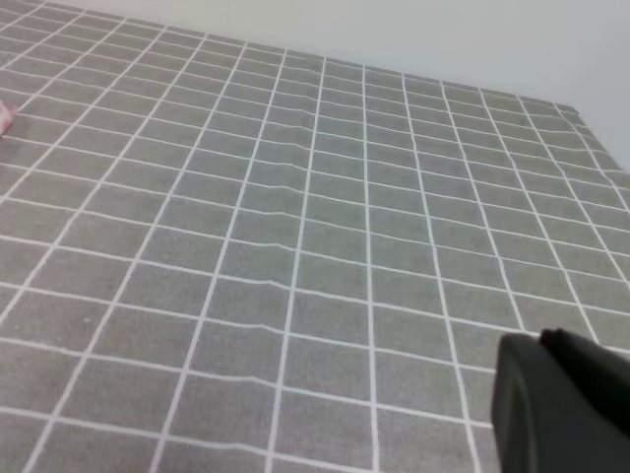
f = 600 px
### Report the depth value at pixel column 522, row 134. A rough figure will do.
It's roughly 51 centimetres from the lens.

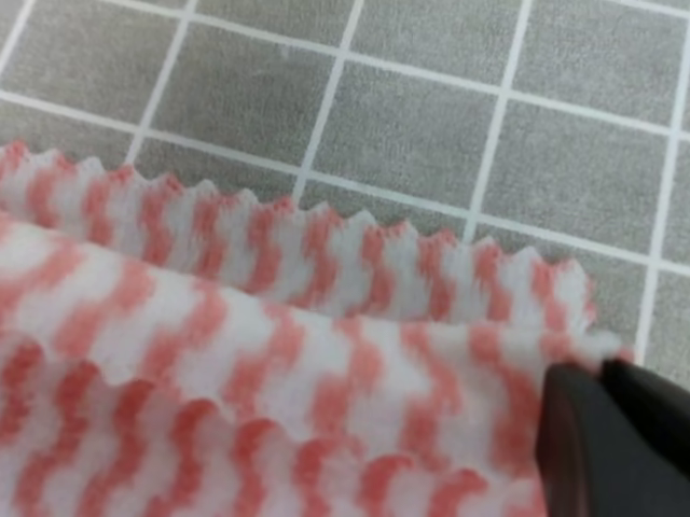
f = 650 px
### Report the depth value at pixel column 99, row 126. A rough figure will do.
It's roughly 17 centimetres from the lens.

